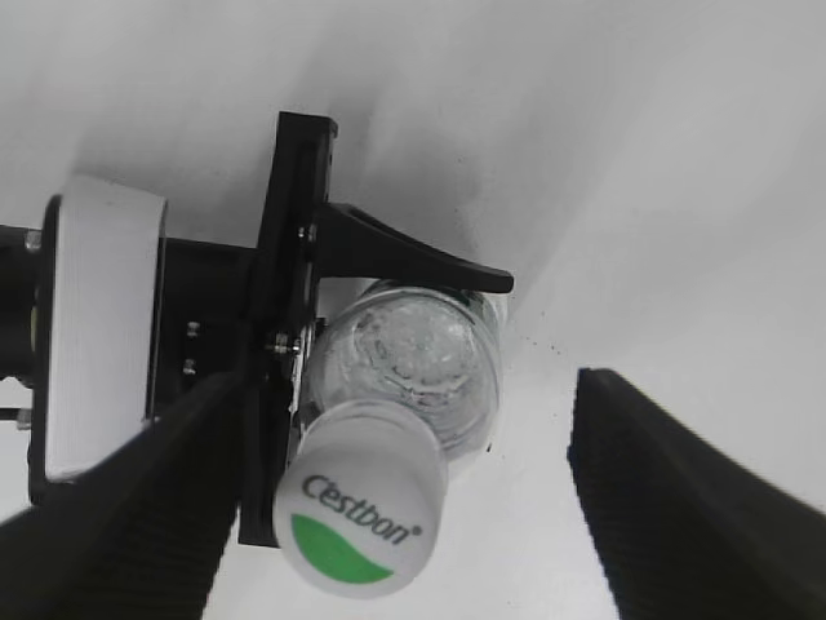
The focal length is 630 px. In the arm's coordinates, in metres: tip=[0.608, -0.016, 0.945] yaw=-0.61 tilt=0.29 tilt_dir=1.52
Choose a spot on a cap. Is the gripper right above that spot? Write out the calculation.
Cap: pixel (360, 514)
Where the gripper would land: (441, 332)
Offset right in the image ≈ -0.008 m
Offset up in the image ≈ -0.017 m
Image right, in the arm's axes = (cos(yaw), sin(yaw)) = (cos(-0.61), sin(-0.61)) = (0.820, -0.573)
Image up, in the arm's axes = (-sin(yaw), cos(yaw)) = (0.573, 0.820)
Move = offset right × image right + offset up × image up = -0.008 × (0.820, -0.573) + (-0.017) × (0.573, 0.820) = (-0.016, -0.009) m
Goal = tip + move = (0.608, -0.016) + (-0.016, -0.009) = (0.592, -0.025) m
Length of the move = √((-0.016)² + (-0.009)²) = 0.018 m
Lined up (within 0.02 m)? 0.018 < 0.02, so yes
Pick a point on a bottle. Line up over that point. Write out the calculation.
Bottle: pixel (414, 362)
Where the gripper would land: (441, 332)
Offset right in the image ≈ -0.007 m
Offset up in the image ≈ -0.009 m
Image right, in the arm's axes = (cos(yaw), sin(yaw)) = (cos(-0.61), sin(-0.61)) = (0.820, -0.573)
Image up, in the arm's axes = (-sin(yaw), cos(yaw)) = (0.573, 0.820)
Move = offset right × image right + offset up × image up = -0.007 × (0.820, -0.573) + (-0.009) × (0.573, 0.820) = (-0.011, -0.003) m
Goal = tip + move = (0.608, -0.016) + (-0.011, -0.003) = (0.597, -0.019) m
Length of the move = √((-0.011)² + (-0.003)²) = 0.011 m
Already lined up (within 0.02 m)? 0.011 < 0.02, so yes
